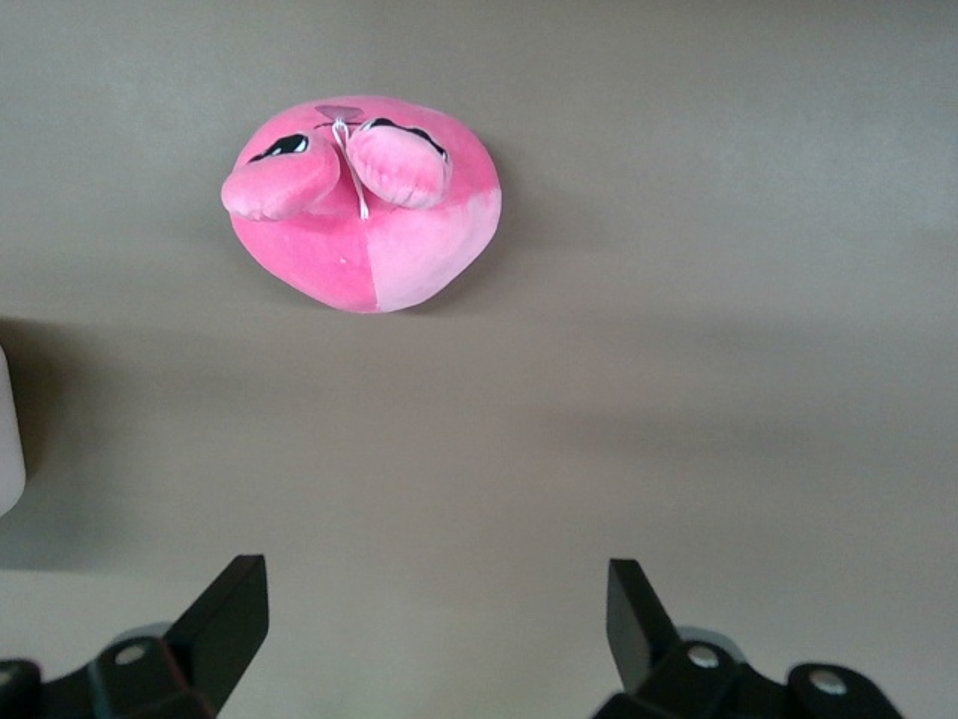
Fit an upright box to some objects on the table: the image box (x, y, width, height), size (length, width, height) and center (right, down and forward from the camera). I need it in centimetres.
1. pink plush toy: [222, 96, 279, 217]; [15.6, 13.0, 20.9]; [-6.6, -9.7, 37.7] cm

